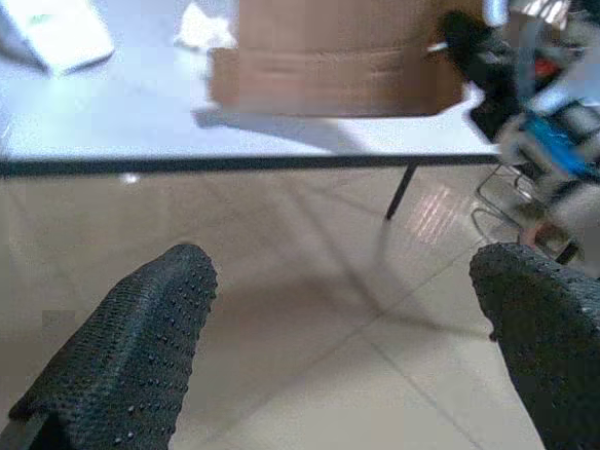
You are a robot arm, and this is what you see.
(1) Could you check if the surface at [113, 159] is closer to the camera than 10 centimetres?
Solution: No.
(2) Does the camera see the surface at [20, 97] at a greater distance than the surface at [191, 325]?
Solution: Yes.
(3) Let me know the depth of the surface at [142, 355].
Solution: 6.6 centimetres.
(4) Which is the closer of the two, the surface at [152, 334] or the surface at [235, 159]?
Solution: The surface at [152, 334].
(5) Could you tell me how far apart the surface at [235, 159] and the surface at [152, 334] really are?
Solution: 24.3 centimetres.
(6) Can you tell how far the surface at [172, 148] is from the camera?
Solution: 28.7 centimetres.
